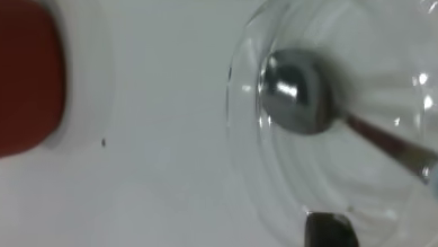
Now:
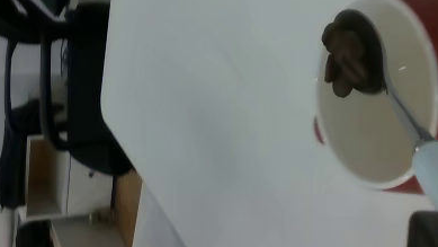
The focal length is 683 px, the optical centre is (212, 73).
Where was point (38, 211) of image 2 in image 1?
out of view
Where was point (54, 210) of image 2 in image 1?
out of view
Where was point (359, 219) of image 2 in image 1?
[6, 243]
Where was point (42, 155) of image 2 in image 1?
out of view
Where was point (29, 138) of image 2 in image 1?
out of view
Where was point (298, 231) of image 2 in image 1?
out of view
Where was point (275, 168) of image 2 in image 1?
out of view
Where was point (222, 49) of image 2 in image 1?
out of view
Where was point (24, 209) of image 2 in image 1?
out of view
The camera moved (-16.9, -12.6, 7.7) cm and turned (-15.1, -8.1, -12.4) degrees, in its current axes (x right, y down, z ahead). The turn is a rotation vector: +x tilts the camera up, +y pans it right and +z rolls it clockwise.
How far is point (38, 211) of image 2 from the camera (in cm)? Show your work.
Match in image 1: out of view, so can't triangulate
Depth by eye ≈ 289.7 cm
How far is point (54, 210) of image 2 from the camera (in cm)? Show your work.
Match in image 1: out of view, so can't triangulate
Depth by eye ≈ 291.4 cm
